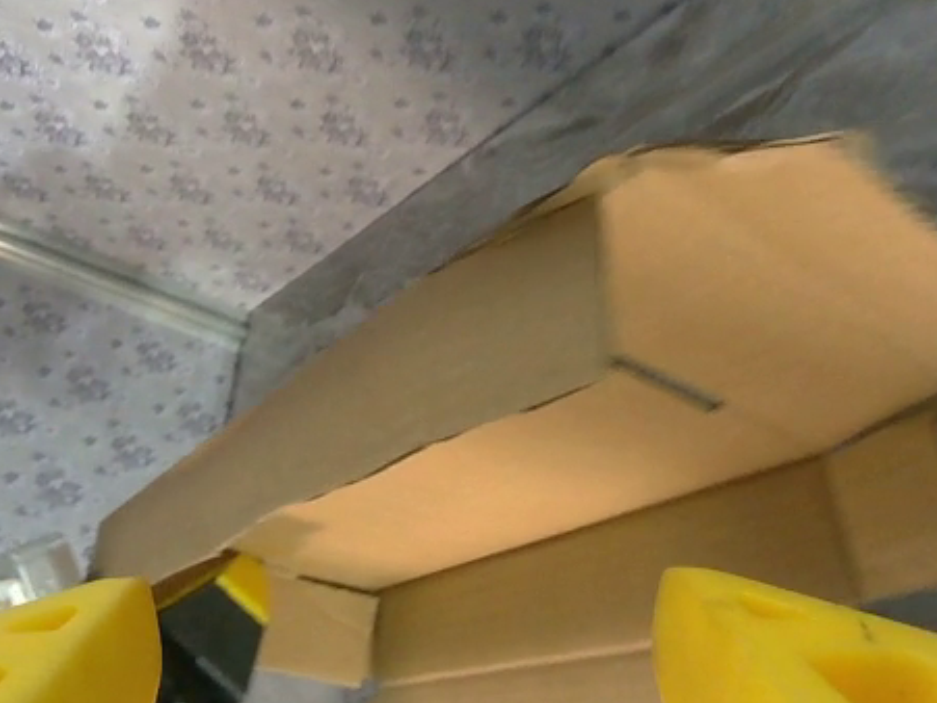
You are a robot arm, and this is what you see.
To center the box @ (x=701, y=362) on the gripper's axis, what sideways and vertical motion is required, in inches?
It's 3.3 inches to the right and 1.5 inches down.
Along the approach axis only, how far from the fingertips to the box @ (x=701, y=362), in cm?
Around 12.5 centimeters forward.
